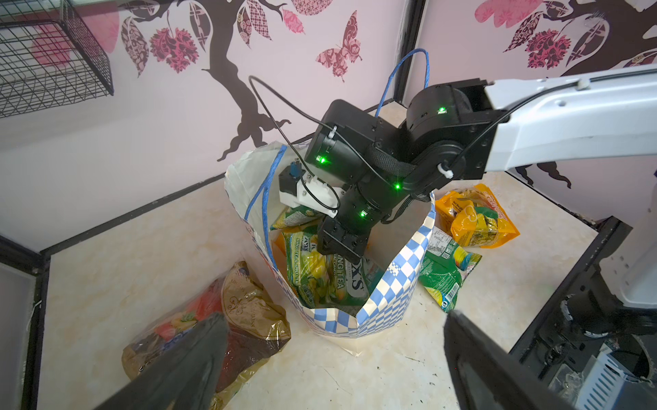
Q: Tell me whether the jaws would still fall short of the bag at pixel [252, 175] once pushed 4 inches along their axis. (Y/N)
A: Y
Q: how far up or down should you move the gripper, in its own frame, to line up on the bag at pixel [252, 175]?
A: down: 1.8 inches
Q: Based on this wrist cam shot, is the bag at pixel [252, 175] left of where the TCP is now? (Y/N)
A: Y
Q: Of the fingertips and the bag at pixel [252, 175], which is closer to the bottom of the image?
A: the fingertips
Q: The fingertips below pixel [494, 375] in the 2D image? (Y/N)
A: N
